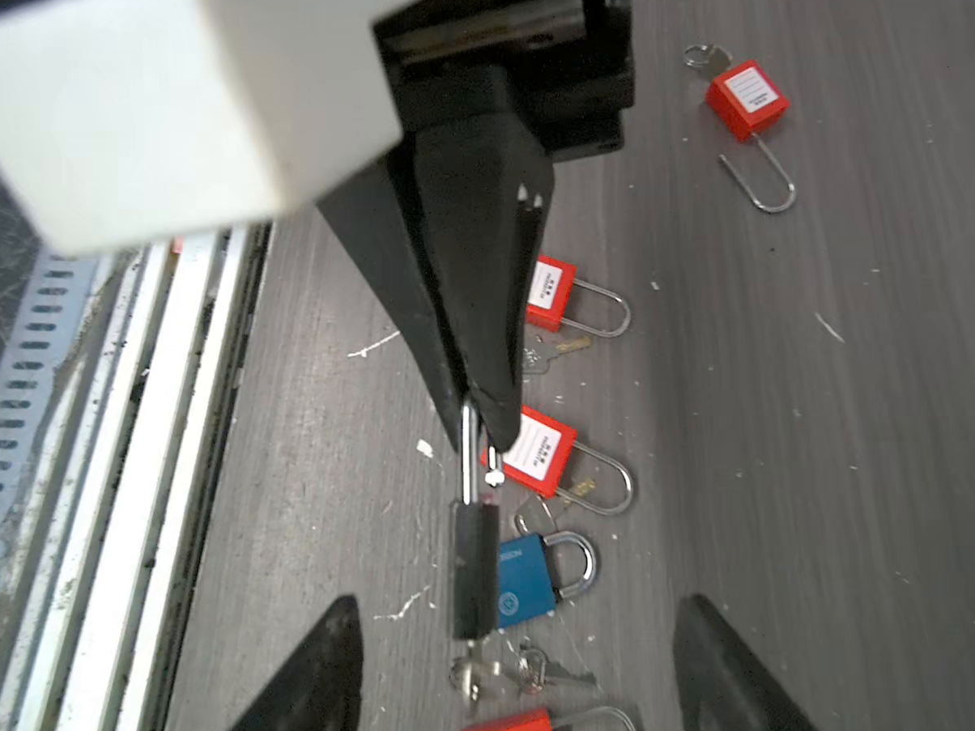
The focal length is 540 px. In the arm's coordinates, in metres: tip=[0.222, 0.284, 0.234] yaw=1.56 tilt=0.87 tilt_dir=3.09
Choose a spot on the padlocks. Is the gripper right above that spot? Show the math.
Padlocks: pixel (543, 451)
Spot straight below the gripper: (498, 577)
Gap right in the image: about 0.024 m
Gap up in the image: about 0.060 m
Image right, in the arm's axes = (cos(yaw), sin(yaw)) = (cos(1.56), sin(1.56)) = (0.011, 1.000)
Image up, in the arm's axes = (-sin(yaw), cos(yaw)) = (-1.000, 0.011)
Move = gap right * image right + gap up * image up = 0.024 * (0.011, 1.000) + 0.060 * (-1.000, 0.011) = (-0.060, 0.025) m
New position = tip + move = (0.222, 0.284) + (-0.060, 0.025) = (0.162, 0.309) m
Distance to move = sqrt((-0.060)^2 + 0.025^2) = 0.065 m
Lined up (within 0.02 m)? 0.065 >= 0.02, so no
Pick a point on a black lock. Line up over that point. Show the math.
Black lock: pixel (474, 568)
Spot straight below the gripper: (498, 577)
Gap right in the image: about -0.009 m
Gap up in the image: about 0.007 m
Image right, in the arm's axes = (cos(yaw), sin(yaw)) = (cos(1.56), sin(1.56)) = (0.011, 1.000)
Image up, in the arm's axes = (-sin(yaw), cos(yaw)) = (-1.000, 0.011)
Move = gap right * image right + gap up * image up = -0.009 * (0.011, 1.000) + 0.007 * (-1.000, 0.011) = (-0.007, -0.009) m
New position = tip + move = (0.222, 0.284) + (-0.007, -0.009) = (0.215, 0.275) m
Distance to move = sqrt((-0.007)^2 + (-0.009)^2) = 0.011 m
Lined up before moving (within 0.02 m)? 0.011 < 0.02, so yes
